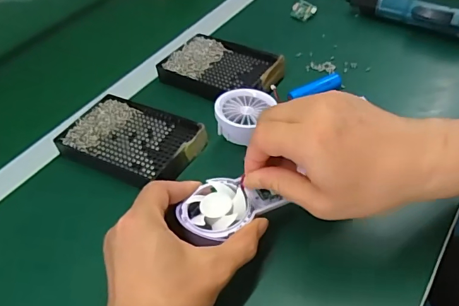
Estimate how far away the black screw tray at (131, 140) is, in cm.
43.7
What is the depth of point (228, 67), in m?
0.500
